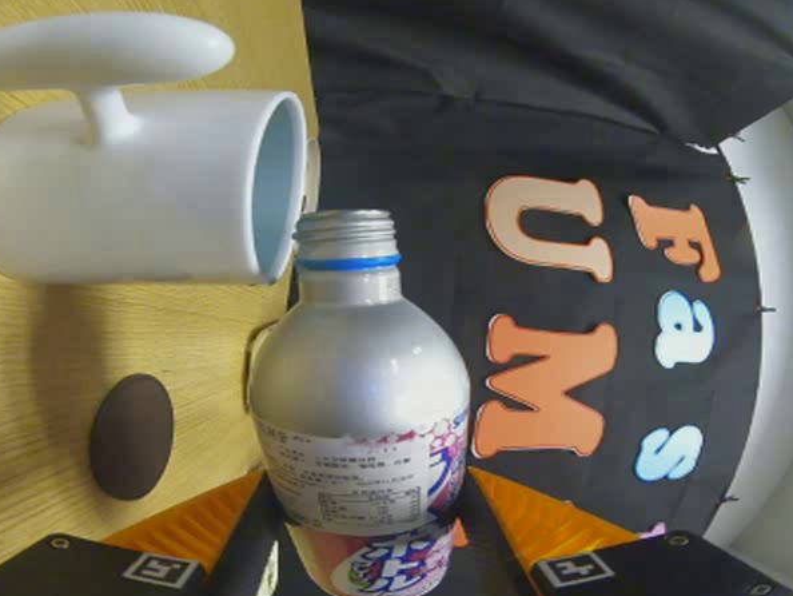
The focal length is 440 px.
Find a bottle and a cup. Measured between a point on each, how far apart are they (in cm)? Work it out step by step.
Bottle: at (361, 410), depth ≈ 9.9 cm
Cup: at (132, 206), depth ≈ 8.8 cm
Difference in the image plane ≈ 7.6 cm
Depth difference = 9.9 - 8.8 = 1.1 cm
Straight-line distance = sqrt(difference in the image plane^2 + depth difference^2) = sqrt(7.6^2 + 1.1^2) = 7.7 cm
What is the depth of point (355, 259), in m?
0.10
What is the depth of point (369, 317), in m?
0.11
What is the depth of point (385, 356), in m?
0.10
